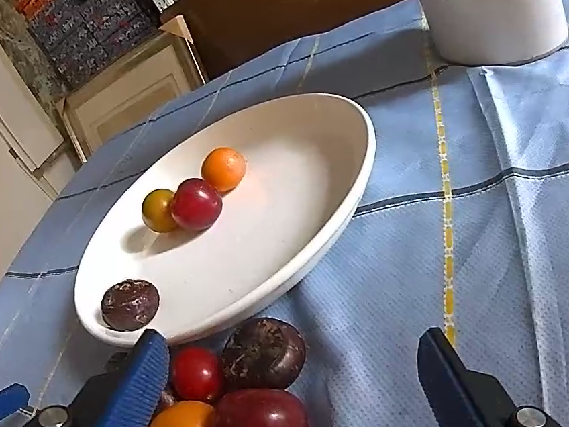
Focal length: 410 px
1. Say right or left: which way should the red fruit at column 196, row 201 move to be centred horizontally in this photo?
right
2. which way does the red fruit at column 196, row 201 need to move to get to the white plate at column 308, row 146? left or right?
right
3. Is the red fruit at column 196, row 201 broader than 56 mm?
no
